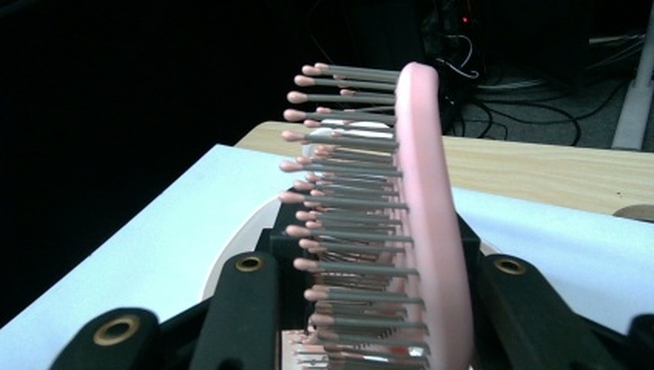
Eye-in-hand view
<question>In terms of distance from the camera, by what margin does point (637,131) exceed the hairbrush at (428,232) (meters)?</question>
<answer>0.979 metres</answer>
<question>In terms of distance from the camera, by what margin does point (600,181) exceed point (620,218) (meters)?</question>
<answer>0.048 metres</answer>
<question>In terms of distance from the camera, by what margin does point (480,51) exceed point (310,236) (meters)?</question>
<answer>1.321 metres</answer>
<question>Distance of point (88,265) from the lens (meters)?</question>
<answer>0.438 metres</answer>
<question>Need depth of point (475,201) from the camera. Answer in meters.</question>
<answer>0.283 metres</answer>
<question>How distant is point (620,218) from the hairbrush at (428,232) (meters)?</question>
<answer>0.248 metres</answer>
